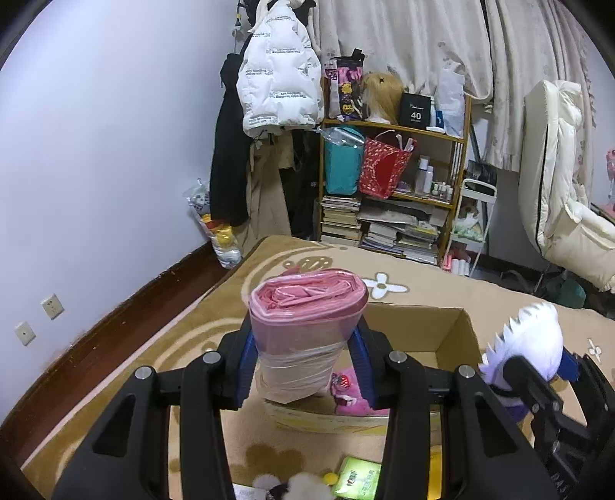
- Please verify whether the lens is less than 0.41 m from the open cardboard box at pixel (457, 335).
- yes
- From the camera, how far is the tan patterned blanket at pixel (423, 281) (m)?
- It's 0.504 m away.
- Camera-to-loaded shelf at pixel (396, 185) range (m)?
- It's about 1.010 m away.
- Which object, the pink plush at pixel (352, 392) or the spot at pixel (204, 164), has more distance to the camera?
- The spot at pixel (204, 164).
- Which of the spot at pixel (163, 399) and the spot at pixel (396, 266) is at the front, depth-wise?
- The spot at pixel (163, 399) is closer to the camera.
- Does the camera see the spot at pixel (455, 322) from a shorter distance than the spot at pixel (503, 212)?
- yes
